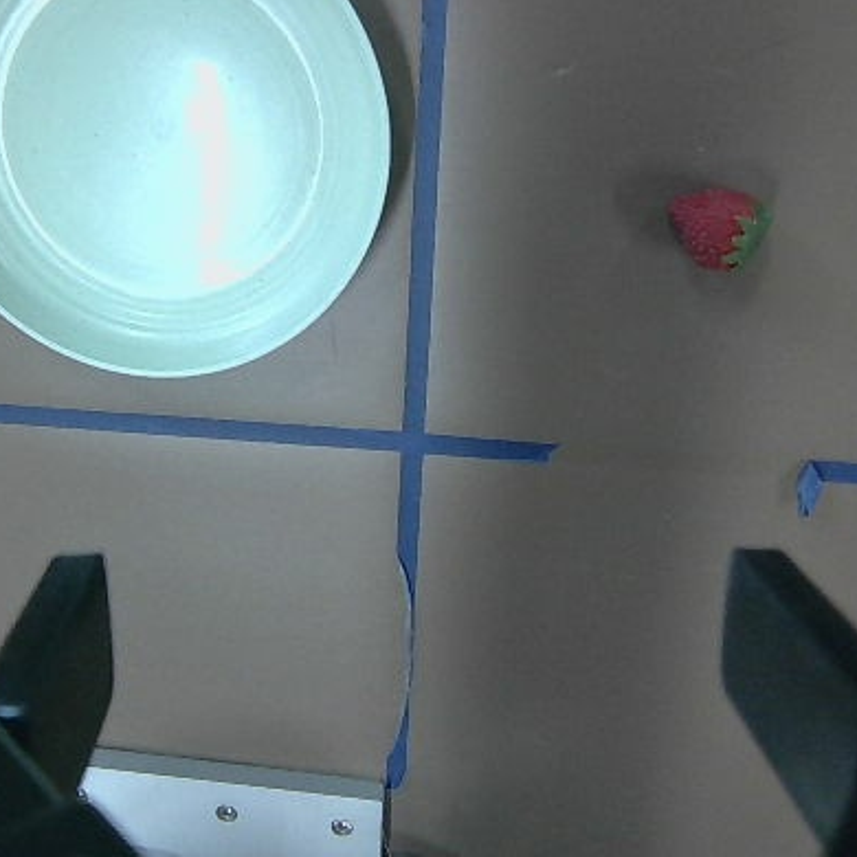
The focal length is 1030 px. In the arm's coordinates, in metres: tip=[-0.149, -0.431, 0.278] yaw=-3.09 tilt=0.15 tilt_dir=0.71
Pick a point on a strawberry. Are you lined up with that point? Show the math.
Strawberry: at (721, 225)
Spot straight below the gripper: (463, 221)
Error right in the image ≈ 0.096 m
Error up in the image ≈ 0.005 m
Image right, in the arm's axes = (cos(yaw), sin(yaw)) = (cos(-3.09), sin(-3.09)) = (-0.999, -0.052)
Image up, in the arm's axes = (-sin(yaw), cos(yaw)) = (0.052, -0.999)
Move = error right × image right + error up × image up = 0.096 × (-0.999, -0.052) + 0.005 × (0.052, -0.999) = (-0.096, -0.010) m
Goal = tip + move = (-0.149, -0.431) + (-0.096, -0.010) = (-0.245, -0.441) m
Distance to move = √((-0.096)² + (-0.010)²) = 0.097 m
Lined up (within 0.02 m)? 0.097 ≥ 0.02, so no
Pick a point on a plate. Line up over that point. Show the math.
Plate: at (143, 99)
Spot straight below the gripper: (463, 221)
Error right in the image ≈ -0.129 m
Error up in the image ≈ 0.051 m
Image right, in the arm's axes = (cos(yaw), sin(yaw)) = (cos(-3.09), sin(-3.09)) = (-0.999, -0.052)
Image up, in the arm's axes = (-sin(yaw), cos(yaw)) = (0.052, -0.999)
Move = error right × image right + error up × image up = -0.129 × (-0.999, -0.052) + 0.051 × (0.052, -0.999) = (0.132, -0.044) m
Goal = tip + move = (-0.149, -0.431) + (0.132, -0.044) = (-0.017, -0.475) m
Distance to move = √(0.132² + (-0.044)²) = 0.139 m
Already lined up (within 0.02 m)? 0.139 ≥ 0.02, so no
